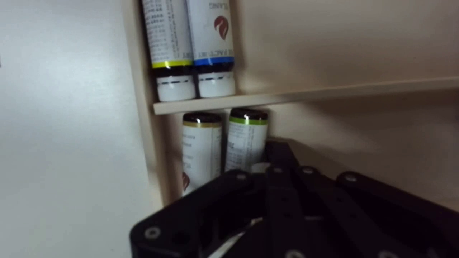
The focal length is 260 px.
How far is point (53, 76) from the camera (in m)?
0.17
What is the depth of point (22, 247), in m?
0.18
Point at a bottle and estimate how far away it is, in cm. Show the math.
Location: (166, 15)
Endpoints: (150, 51), (191, 46)
Apparent span = sqrt((191 - 150)**2 + (51 - 46)**2) = 41 px
True span ~ 2.3 cm
Depth = focal length * true span / apparent span = 260 * 2.3 / 41 = 14.6 cm
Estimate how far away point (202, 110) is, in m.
0.15
